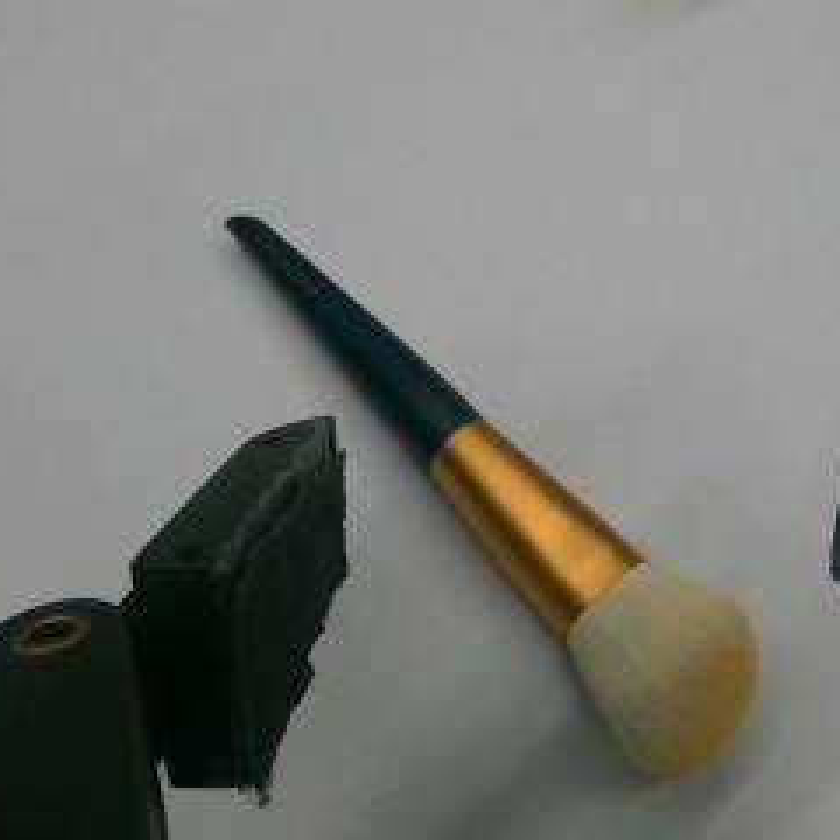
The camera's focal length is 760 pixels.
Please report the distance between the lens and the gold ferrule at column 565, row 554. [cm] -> Depth: 14.8 centimetres.
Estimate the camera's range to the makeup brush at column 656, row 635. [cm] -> Around 13.7 centimetres.
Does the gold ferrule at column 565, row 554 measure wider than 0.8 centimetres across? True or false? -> True
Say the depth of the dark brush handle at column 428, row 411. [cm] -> Close to 17.0 centimetres.
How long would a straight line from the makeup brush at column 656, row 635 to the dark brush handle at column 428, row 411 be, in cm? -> About 6.9 centimetres.
